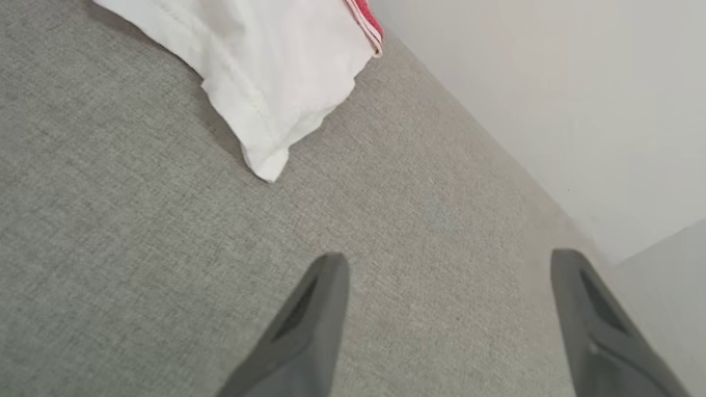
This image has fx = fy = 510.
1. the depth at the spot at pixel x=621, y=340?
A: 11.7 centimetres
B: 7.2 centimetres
B
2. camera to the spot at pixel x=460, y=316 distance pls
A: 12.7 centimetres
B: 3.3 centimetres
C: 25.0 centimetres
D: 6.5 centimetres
C
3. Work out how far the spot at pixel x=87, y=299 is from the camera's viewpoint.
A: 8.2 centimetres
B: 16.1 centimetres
B
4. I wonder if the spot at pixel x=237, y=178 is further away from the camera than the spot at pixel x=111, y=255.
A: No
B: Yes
B
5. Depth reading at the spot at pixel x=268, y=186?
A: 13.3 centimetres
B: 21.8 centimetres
B
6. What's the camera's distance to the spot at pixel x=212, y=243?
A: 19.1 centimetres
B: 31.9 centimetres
A
